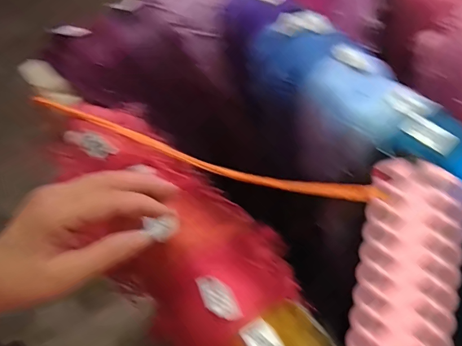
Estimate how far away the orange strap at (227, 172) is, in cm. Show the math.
Endpoints: (38, 103), (383, 197)
Physical span ≈ 33.5 cm
Apparent span = sqrt((383 - 38)^2 + (197 - 103)^2) = 358 px
Focal length ≈ 390 px
Distance from the camera = focal length * physical span / apparent span = 390 * 33.5 / 358 = 36.5 cm
